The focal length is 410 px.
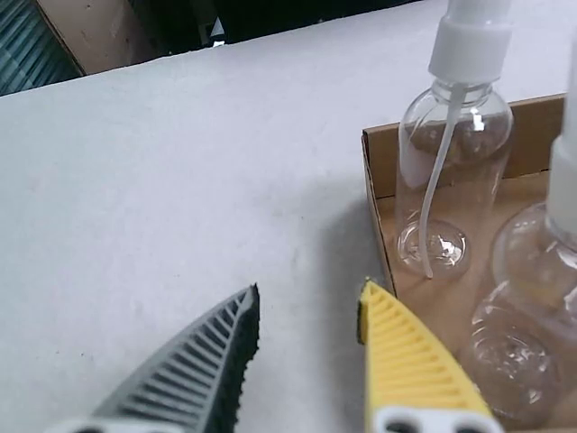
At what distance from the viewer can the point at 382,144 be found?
0.283 meters

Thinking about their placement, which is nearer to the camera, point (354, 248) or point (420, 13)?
point (354, 248)

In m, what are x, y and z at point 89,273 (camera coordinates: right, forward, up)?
(-0.163, 0.335, -0.045)

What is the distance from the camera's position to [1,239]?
387 mm

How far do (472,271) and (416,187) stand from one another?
9.3cm

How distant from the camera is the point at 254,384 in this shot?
24.9 centimetres

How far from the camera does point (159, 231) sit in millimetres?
350

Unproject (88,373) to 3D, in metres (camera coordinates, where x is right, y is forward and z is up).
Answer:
(-0.135, 0.276, -0.105)

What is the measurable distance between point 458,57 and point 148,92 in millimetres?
437

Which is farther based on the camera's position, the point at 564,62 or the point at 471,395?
the point at 564,62

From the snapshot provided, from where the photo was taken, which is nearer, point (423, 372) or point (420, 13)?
point (423, 372)

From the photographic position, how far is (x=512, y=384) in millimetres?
212

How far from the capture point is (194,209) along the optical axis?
0.358 m

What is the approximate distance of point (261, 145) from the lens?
39.7 centimetres

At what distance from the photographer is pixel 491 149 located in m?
0.186

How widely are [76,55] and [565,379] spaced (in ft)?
5.042

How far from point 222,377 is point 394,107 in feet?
1.150
